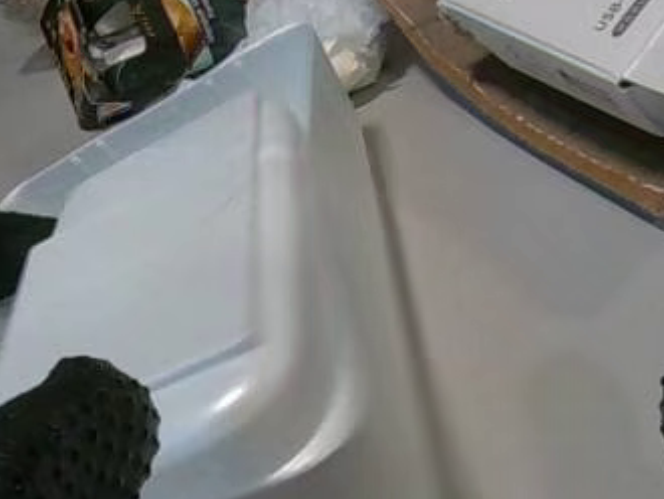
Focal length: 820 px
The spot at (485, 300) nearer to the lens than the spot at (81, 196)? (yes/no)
Yes.
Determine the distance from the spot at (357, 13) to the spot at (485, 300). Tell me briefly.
I'd say 122 mm.
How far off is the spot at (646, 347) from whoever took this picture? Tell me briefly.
Its depth is about 146 mm.
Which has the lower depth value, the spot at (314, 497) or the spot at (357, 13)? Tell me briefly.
The spot at (314, 497) is the nearer one.
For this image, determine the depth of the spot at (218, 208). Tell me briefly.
I'd say 150 mm.
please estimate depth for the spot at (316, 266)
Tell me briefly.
The depth is 138 mm.
